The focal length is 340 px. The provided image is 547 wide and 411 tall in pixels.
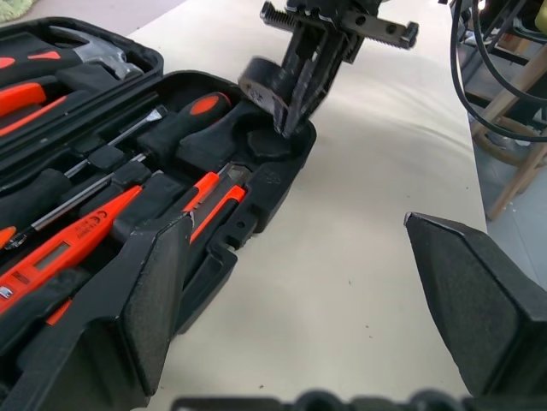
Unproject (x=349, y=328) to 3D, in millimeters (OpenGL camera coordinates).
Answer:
(39, -63, -175)

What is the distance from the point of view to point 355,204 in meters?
0.23

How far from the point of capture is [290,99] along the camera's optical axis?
0.20m

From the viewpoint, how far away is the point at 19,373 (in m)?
0.13

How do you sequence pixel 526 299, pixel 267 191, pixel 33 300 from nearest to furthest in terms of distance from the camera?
pixel 526 299 < pixel 33 300 < pixel 267 191

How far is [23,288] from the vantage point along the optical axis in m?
0.15

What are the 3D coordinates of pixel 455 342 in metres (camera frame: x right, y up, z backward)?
(0.043, -0.032, -0.079)

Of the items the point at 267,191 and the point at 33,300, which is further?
the point at 267,191

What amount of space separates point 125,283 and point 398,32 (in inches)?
6.45

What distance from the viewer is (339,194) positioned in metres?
0.24

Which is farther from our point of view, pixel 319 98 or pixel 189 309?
pixel 319 98

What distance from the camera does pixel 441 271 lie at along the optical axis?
85mm

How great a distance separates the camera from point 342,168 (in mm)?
254

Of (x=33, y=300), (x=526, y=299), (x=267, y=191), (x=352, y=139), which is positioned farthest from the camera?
(x=352, y=139)

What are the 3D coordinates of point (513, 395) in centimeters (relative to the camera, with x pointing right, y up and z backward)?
(4.5, -3.6, -6.3)

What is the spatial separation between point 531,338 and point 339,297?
12.9cm

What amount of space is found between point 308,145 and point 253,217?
7.4 cm

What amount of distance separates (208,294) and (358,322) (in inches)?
3.14

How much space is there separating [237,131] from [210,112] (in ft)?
0.08

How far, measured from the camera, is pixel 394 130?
11.77 inches

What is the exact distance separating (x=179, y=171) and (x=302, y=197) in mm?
84

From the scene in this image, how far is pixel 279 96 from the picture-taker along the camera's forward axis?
19.9cm
